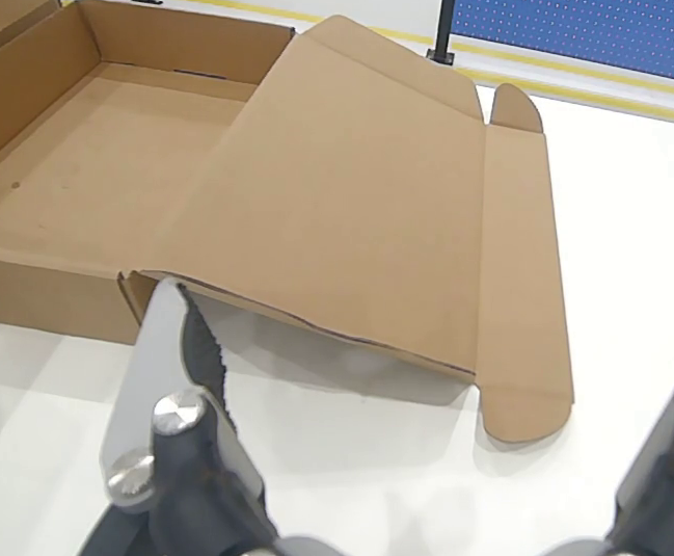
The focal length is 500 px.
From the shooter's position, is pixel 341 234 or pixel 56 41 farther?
pixel 56 41

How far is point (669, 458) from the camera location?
0.067m

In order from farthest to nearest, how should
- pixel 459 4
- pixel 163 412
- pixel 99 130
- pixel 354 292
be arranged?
1. pixel 459 4
2. pixel 99 130
3. pixel 354 292
4. pixel 163 412

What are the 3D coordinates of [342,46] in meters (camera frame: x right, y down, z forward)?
(0.005, -0.224, 0.479)

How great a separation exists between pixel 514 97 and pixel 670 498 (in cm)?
49.3

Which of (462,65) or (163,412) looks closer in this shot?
(163,412)

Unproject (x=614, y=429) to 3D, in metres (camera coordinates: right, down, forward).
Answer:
(0.169, 0.095, 0.281)

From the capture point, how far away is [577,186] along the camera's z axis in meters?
0.431

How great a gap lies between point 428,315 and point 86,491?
204 millimetres

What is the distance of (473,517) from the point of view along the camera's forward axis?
10.15 inches

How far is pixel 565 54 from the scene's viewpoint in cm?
215.6

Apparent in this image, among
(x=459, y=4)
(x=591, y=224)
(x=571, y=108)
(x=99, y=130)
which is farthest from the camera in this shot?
(x=459, y=4)

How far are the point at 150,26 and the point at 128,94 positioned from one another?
71 millimetres

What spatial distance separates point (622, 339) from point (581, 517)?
0.434ft

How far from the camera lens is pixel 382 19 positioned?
232.5 centimetres

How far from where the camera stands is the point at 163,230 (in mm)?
304

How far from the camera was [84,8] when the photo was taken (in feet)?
1.682

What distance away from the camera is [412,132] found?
17.13 inches

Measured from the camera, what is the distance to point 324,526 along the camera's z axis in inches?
10.26

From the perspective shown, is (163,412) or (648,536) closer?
(648,536)

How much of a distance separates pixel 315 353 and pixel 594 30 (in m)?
2.381

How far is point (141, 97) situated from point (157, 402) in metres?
0.488

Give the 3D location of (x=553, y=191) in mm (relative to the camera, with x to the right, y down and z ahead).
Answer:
(197, -80, 425)
